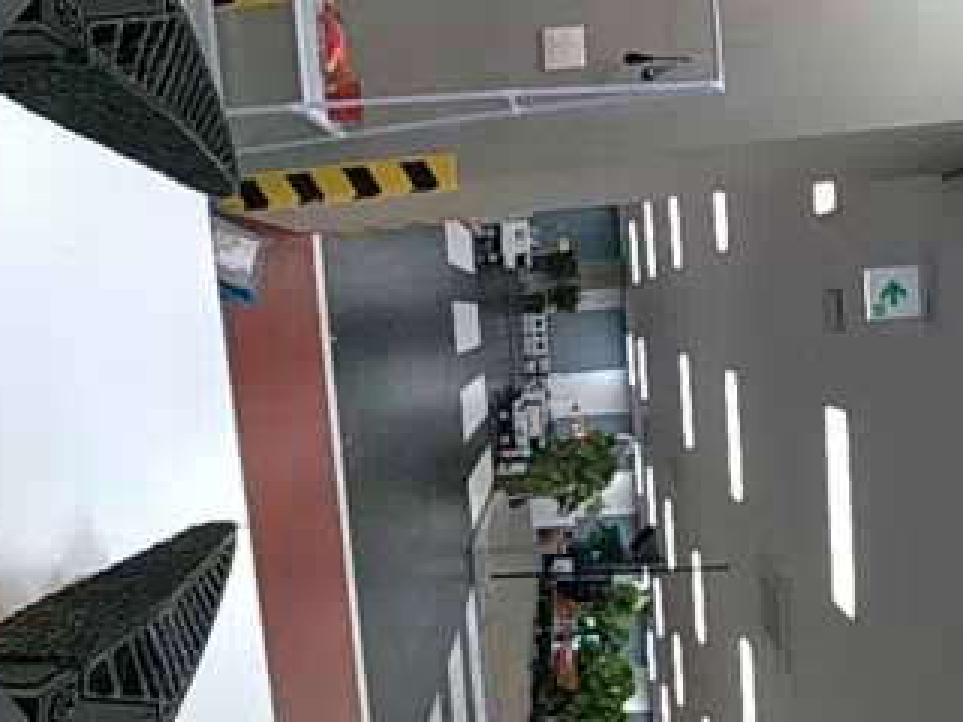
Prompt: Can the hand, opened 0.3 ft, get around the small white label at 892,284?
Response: no

